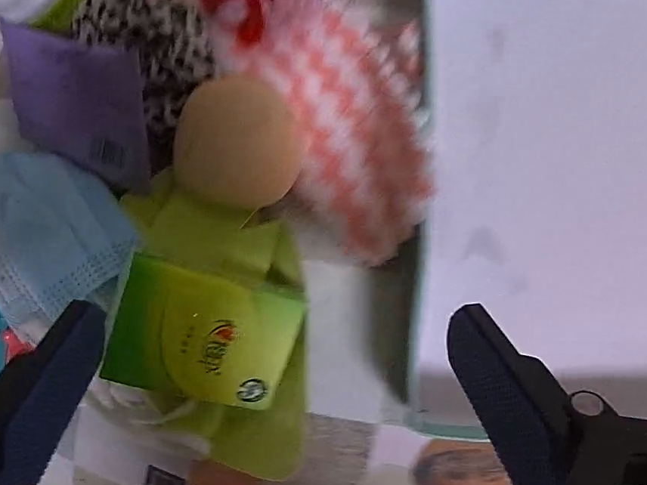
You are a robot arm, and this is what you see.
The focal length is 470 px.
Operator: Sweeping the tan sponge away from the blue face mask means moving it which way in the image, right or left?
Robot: right
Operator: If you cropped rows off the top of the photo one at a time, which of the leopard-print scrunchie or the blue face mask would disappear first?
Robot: the leopard-print scrunchie
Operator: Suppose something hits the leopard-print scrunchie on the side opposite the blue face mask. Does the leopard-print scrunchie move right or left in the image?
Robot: left
